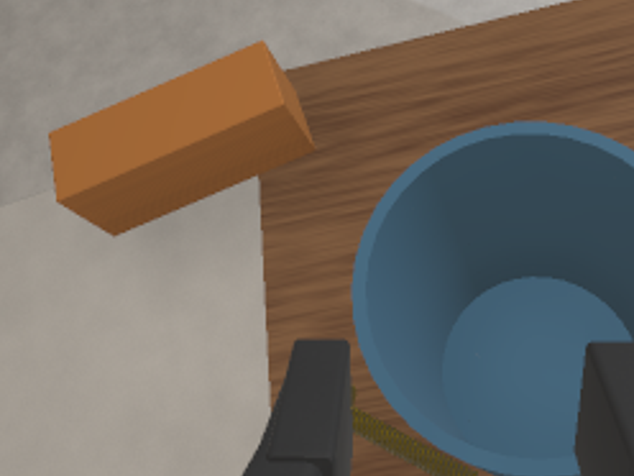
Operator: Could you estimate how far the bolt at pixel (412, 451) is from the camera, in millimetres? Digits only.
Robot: 230
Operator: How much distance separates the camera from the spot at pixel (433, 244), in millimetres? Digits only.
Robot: 185
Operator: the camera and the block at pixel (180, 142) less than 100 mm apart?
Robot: no
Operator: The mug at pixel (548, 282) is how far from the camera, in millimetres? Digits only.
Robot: 241
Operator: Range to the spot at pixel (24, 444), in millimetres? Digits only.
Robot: 292
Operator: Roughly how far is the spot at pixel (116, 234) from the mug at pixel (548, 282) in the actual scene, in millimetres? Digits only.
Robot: 178
